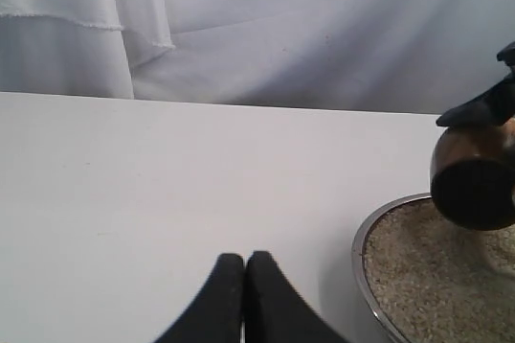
remaining gripper advance to the cup at [478, 171] (millimeters) ... 215
gripper lateral delta to the cup at [478, 171] (millimeters) ... right: 166
